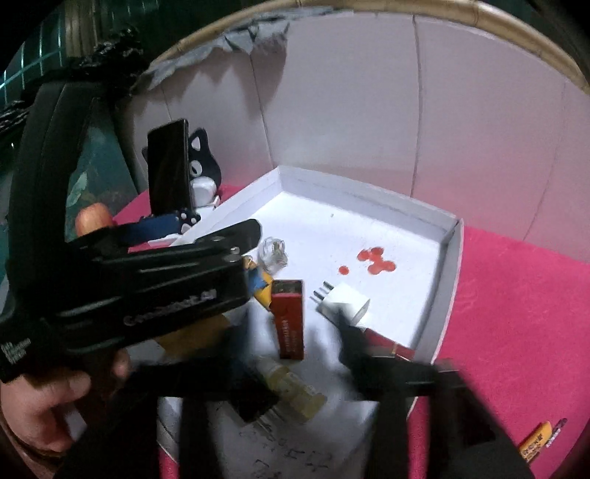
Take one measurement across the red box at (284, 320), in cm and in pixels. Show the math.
Real size: about 1.7 cm
Edges: (273, 320), (303, 320)
Size in the image = 303 - 273 = 30 px
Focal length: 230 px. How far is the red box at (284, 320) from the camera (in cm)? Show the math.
Distance = focal length * real size / size in the image = 230 * 1.7 / 30 = 13.0 cm
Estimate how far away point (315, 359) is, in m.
0.159
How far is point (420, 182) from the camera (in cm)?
23.4
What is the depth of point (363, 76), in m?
0.180
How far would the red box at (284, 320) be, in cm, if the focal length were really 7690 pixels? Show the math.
Distance = focal length * real size / size in the image = 7690 * 1.7 / 30 = 435.8 cm
